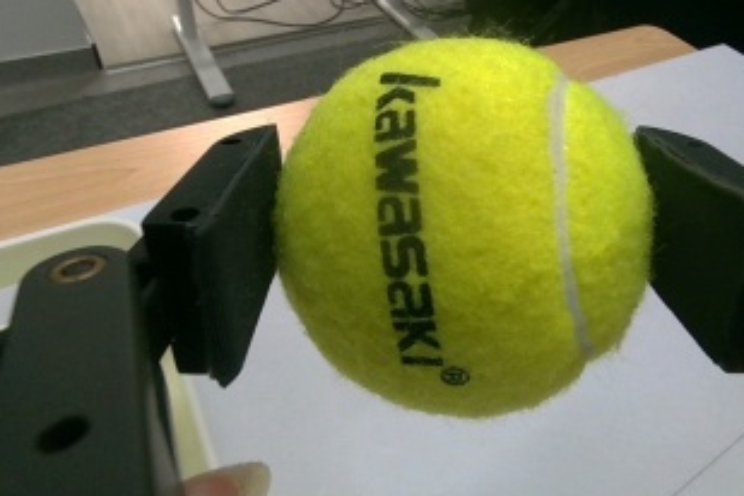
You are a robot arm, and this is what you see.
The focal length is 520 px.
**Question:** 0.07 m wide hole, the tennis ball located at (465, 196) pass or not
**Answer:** yes

